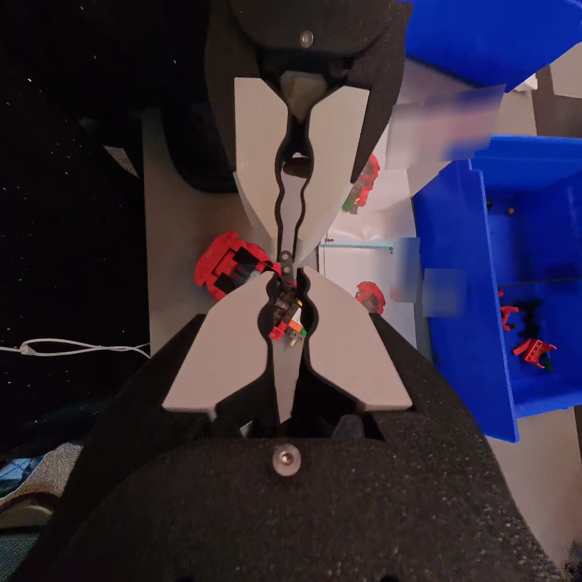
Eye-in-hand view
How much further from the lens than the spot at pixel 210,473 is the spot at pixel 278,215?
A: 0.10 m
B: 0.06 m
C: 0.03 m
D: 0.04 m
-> A
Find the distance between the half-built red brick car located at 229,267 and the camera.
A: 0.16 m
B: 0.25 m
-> B
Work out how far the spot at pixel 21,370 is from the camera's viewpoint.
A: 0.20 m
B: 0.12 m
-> A
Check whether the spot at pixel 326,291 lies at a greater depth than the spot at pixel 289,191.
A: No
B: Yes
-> A
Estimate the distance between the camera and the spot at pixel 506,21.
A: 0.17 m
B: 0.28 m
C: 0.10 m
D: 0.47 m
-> B
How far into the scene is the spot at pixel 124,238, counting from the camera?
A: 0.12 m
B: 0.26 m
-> B
